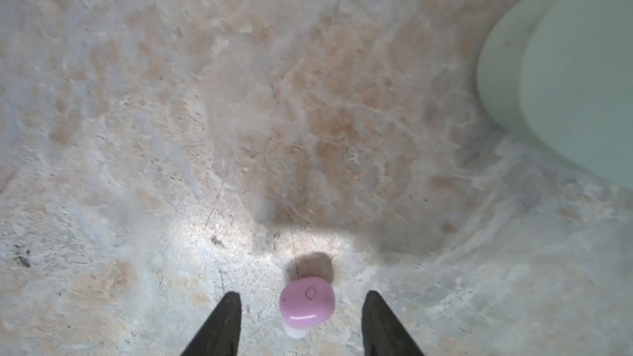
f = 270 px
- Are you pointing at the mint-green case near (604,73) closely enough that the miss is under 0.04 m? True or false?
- False.
